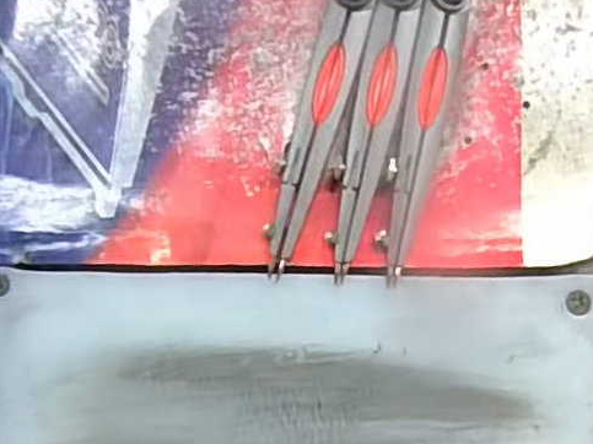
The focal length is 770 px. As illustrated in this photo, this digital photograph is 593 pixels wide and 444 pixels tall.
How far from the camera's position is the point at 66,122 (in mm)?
270

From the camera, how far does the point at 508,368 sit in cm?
24.0

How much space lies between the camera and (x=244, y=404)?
9.69 inches

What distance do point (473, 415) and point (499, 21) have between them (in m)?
0.130

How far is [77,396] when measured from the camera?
9.99 inches

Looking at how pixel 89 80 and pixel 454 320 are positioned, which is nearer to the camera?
pixel 454 320

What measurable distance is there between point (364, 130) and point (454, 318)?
0.067 m

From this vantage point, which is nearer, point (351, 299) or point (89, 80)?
point (351, 299)

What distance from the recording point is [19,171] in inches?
10.60

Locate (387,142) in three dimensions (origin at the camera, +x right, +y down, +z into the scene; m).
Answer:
(0.030, -0.025, 0.248)

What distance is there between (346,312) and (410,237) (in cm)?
3.2

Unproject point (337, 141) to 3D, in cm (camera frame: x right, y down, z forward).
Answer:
(1.4, -2.6, 25.0)

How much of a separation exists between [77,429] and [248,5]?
0.151m

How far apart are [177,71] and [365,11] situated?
0.219 ft

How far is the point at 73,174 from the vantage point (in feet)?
0.878

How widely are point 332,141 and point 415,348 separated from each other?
7.2 centimetres

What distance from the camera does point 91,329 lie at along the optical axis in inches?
10.10

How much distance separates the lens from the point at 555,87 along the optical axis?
0.821 ft

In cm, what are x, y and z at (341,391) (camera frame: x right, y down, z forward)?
(1.5, 5.5, 24.5)

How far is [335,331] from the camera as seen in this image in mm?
246
